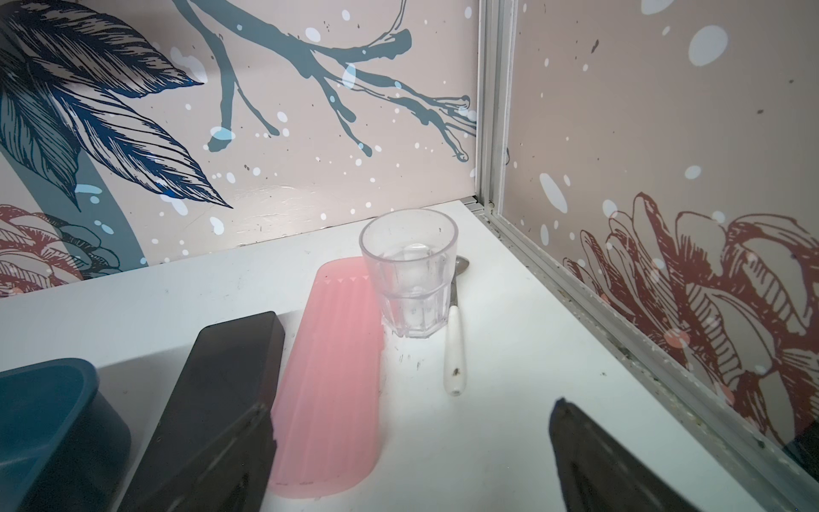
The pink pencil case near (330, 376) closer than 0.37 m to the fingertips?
yes
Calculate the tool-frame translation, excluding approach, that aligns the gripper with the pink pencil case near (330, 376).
left 0.069 m; down 0.108 m
